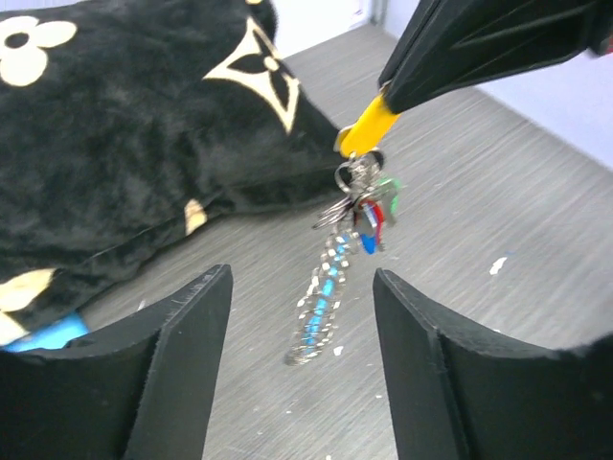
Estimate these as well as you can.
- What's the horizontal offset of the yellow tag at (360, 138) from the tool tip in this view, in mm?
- Should be 30 mm to the right.
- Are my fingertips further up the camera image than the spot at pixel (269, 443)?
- Yes.
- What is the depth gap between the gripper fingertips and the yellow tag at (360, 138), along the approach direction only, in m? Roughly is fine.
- Close to 0.08 m.
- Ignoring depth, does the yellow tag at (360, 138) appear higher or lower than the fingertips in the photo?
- In the photo, the yellow tag at (360, 138) appears higher than the fingertips.
